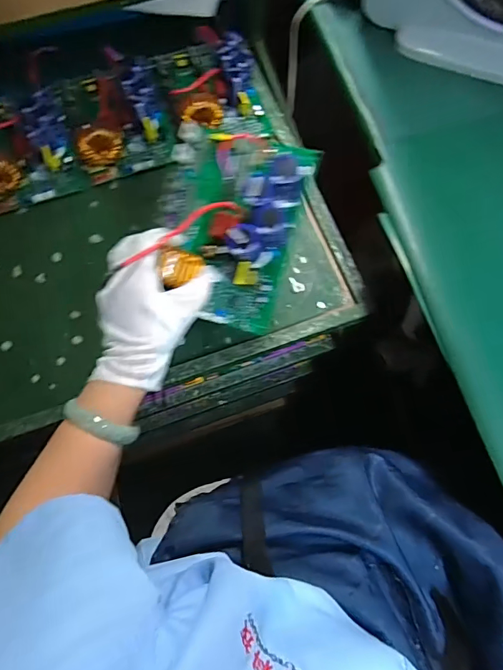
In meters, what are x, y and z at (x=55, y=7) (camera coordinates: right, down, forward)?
(-0.263, -0.440, 0.601)

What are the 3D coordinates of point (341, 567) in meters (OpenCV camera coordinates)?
(0.085, 0.222, 0.427)

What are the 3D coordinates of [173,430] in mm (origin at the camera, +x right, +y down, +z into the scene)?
(-157, 192, 898)

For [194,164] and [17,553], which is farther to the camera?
[194,164]

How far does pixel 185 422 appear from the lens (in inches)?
34.97

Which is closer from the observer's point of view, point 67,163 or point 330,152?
point 67,163

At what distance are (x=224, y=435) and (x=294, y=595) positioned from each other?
2.932ft

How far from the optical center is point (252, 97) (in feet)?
2.275

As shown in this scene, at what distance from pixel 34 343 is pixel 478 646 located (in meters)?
0.589

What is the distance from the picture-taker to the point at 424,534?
459 millimetres

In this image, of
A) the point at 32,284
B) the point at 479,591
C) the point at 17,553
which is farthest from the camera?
the point at 32,284

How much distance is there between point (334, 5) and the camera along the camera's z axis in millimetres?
606

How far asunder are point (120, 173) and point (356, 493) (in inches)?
21.43

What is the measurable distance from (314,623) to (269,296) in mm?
279

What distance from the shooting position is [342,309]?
619mm

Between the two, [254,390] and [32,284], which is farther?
[254,390]

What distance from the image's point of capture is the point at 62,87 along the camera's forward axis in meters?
0.688

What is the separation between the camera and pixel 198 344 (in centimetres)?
59.7

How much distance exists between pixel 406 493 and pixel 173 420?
433 millimetres

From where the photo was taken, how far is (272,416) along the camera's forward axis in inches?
45.81

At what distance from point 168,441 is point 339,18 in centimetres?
76.0

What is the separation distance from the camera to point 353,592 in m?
0.407

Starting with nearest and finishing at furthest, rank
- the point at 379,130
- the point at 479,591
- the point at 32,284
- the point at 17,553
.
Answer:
the point at 17,553 → the point at 479,591 → the point at 379,130 → the point at 32,284
